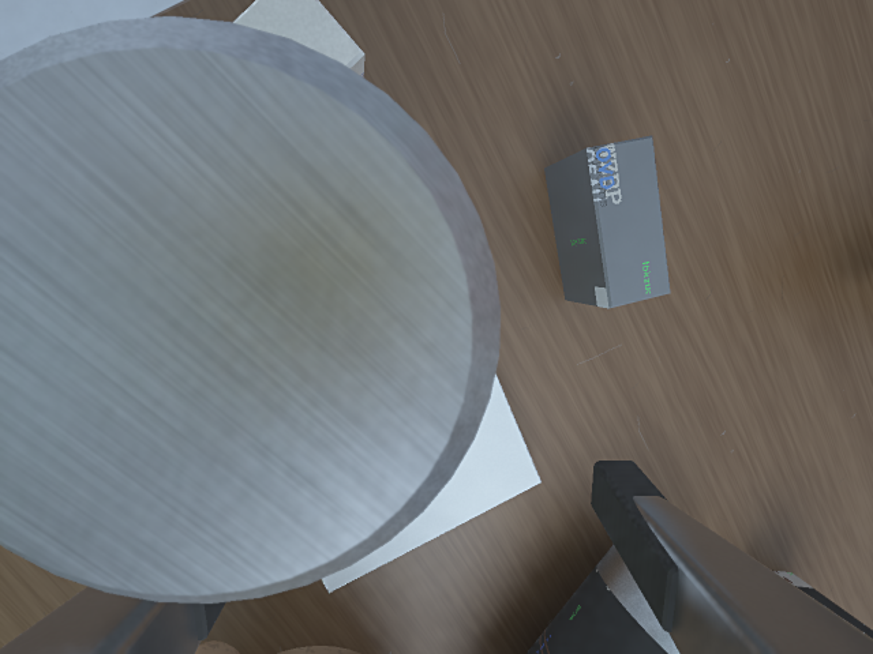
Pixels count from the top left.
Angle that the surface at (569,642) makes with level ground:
88 deg
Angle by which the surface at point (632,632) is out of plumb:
23 deg
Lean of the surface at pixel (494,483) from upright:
90 deg
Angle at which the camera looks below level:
77 deg
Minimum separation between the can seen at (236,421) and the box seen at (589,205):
7 cm
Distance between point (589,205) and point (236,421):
14 cm
